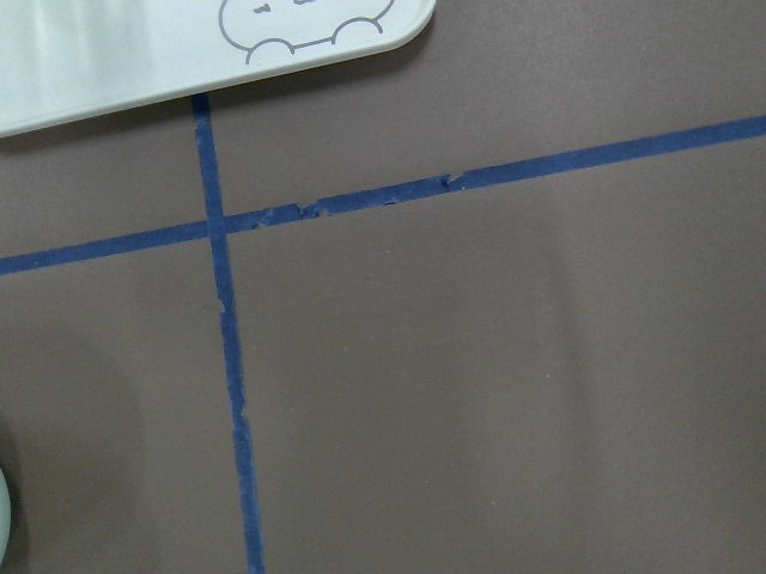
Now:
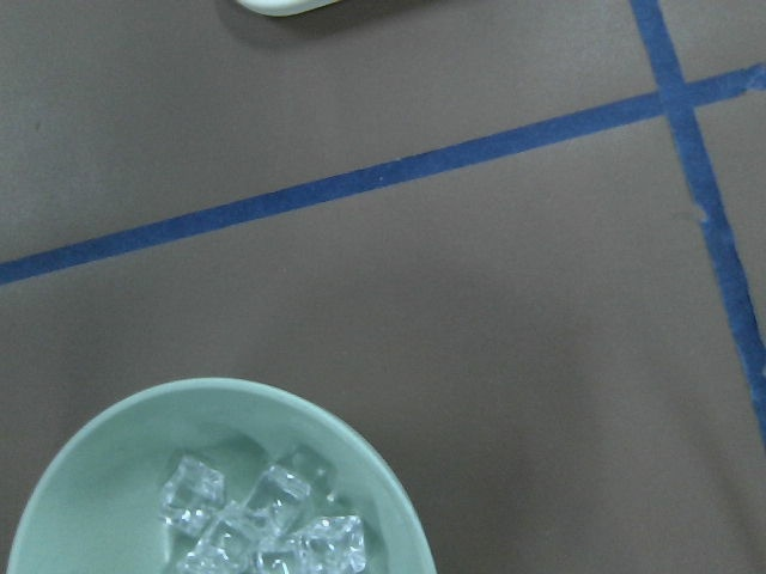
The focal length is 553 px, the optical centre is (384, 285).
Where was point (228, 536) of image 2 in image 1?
out of view
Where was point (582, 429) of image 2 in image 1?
[134, 441]
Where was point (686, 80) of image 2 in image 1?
[224, 214]
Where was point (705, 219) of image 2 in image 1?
[222, 310]
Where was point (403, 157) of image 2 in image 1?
[50, 248]
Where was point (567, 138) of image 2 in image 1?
[150, 246]
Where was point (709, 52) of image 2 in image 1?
[240, 196]
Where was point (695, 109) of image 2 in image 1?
[227, 235]
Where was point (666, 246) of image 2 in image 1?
[197, 326]
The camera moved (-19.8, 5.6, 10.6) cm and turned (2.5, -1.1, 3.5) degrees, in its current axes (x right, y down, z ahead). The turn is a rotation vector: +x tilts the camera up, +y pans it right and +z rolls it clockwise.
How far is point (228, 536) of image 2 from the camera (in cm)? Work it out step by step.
Same point in image 1: out of view, so can't triangulate
Depth by eye: about 20.7 cm
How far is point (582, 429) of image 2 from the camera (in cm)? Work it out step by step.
Same point in image 1: (134, 441)
Lens distortion: small
With the camera's turn undone = (134, 441) rotated by (-2.5, 1.1, -3.5) degrees = (154, 481)
Parallax in x = 154 - 582 = -428 px
Pixels from centre = 154 - 384 = -230 px
Depth = (focal length * move right - pixels from centre * move ahead) / parallax = (553 * (-19.8) - (-230) * 10.6) / (-428) = (-10949.4 - (-2438)) / (-428) = -8511.4 / (-428) = 19.9 cm
